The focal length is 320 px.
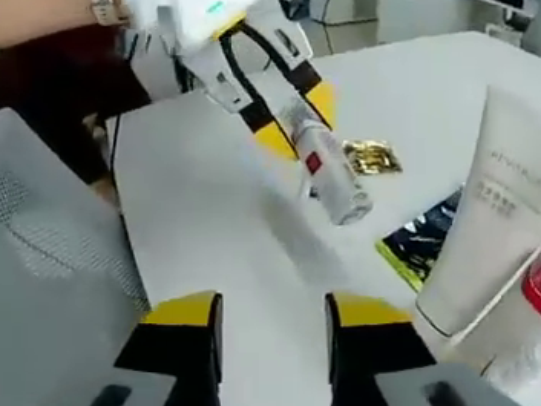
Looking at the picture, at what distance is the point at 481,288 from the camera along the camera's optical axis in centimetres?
14.6

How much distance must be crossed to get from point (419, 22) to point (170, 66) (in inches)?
80.95

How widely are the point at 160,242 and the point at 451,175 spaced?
334 millimetres

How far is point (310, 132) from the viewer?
26.4cm

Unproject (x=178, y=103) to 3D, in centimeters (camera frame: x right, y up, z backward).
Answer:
(-15.8, 16.6, -51.8)

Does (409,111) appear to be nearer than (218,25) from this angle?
No

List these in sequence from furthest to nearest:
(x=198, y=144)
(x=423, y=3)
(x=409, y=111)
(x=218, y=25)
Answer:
(x=423, y=3) > (x=409, y=111) > (x=198, y=144) > (x=218, y=25)

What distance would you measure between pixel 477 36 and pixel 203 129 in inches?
37.78

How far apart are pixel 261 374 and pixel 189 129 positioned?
0.35 meters

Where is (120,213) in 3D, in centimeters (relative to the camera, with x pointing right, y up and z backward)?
(-17.0, -1.7, -34.2)

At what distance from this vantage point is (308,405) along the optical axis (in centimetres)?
19.3

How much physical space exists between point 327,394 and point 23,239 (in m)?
0.24

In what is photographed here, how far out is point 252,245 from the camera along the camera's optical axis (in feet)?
0.98

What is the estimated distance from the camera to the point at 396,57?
0.63m

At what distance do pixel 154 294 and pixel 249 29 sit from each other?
23.2cm

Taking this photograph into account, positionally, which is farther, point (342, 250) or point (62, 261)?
point (342, 250)

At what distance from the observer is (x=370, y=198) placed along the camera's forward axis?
0.781 feet

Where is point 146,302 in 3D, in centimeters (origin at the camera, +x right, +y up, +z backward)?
(-11.3, -9.5, -27.7)

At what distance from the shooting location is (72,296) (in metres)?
0.22

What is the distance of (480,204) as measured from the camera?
133mm

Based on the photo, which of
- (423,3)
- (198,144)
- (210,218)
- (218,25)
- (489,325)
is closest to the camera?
(489,325)

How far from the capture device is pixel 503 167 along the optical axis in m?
0.12

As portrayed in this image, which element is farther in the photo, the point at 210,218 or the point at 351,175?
the point at 210,218
